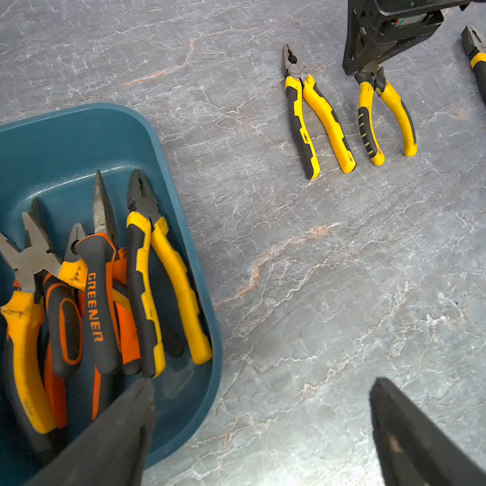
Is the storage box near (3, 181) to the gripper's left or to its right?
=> left
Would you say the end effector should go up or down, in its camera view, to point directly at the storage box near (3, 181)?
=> up
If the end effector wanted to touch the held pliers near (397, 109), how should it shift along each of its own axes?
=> right by 150 mm / up by 72 mm / forward by 255 mm
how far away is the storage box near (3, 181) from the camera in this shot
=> about 234 mm
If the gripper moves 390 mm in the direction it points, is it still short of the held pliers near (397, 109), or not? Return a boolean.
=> false
